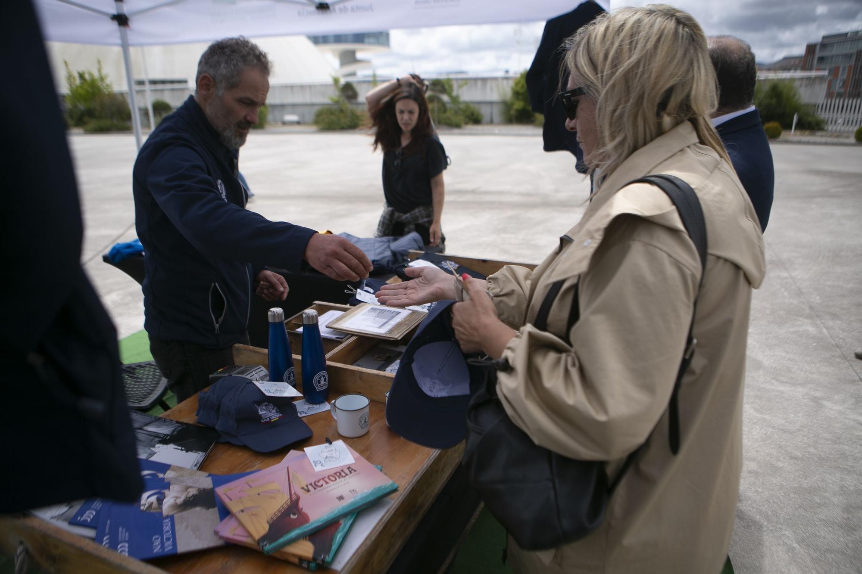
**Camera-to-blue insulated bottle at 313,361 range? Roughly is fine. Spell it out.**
One hundred forty-nine centimetres

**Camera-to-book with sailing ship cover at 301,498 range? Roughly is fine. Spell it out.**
One hundred fourteen centimetres

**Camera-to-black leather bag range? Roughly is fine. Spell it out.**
Ninety-one centimetres

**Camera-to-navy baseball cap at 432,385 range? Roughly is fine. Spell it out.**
One hundred fifteen centimetres

